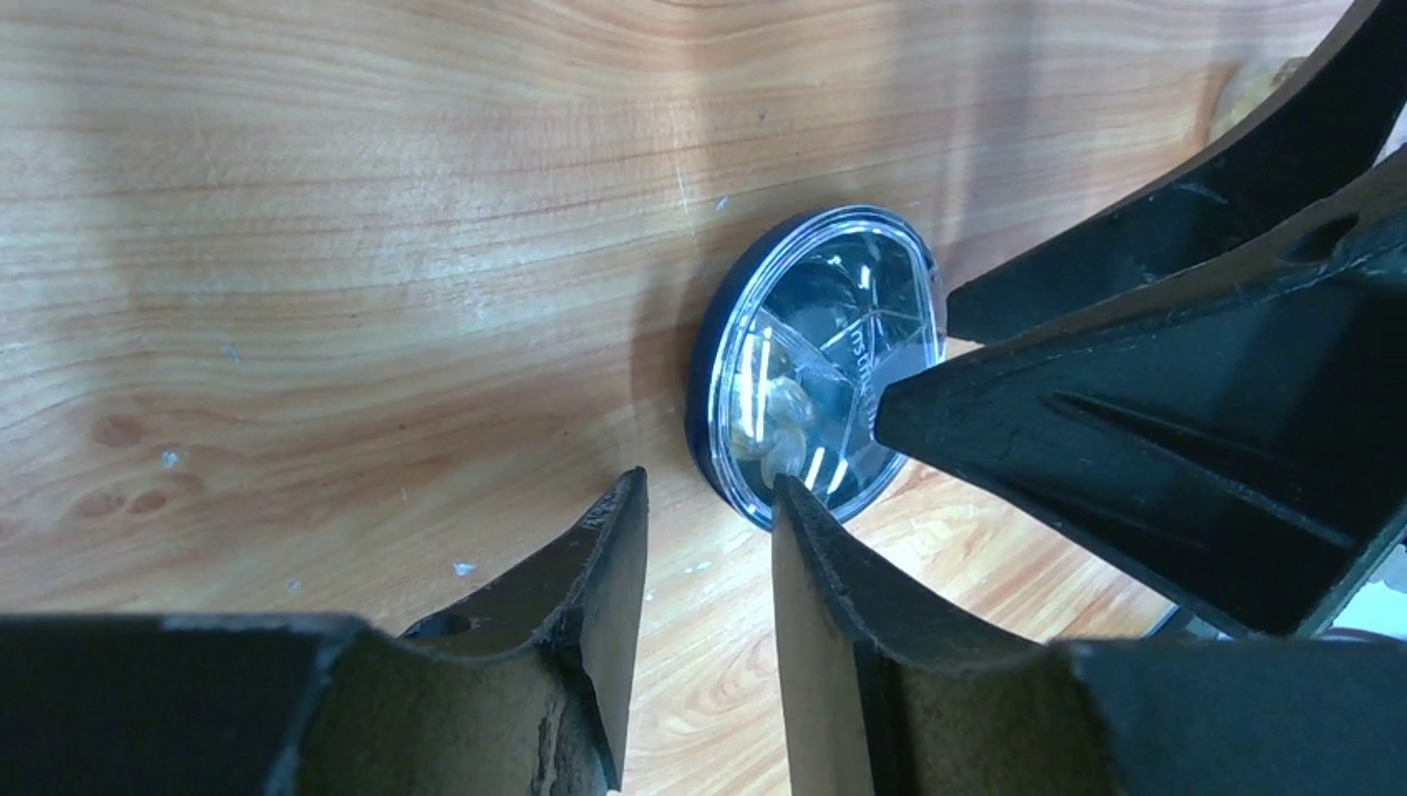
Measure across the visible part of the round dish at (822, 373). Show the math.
Real size: about 7.5 cm
Edge pixels: (755, 525), (870, 206)
Size in pixels = sqrt((870 - 755)^2 + (525 - 206)^2) = 339 px
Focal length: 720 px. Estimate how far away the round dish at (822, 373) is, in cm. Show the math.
Depth = focal length * real size / size in pixels = 720 * 7.5 / 339 = 15.9 cm
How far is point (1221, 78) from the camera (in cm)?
28.1
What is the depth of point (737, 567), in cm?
18.4
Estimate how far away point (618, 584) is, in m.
0.09
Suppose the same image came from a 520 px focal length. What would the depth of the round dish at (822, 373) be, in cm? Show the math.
Depth = focal length * real size / size in pixels = 520 * 7.5 / 339 = 11.5 cm
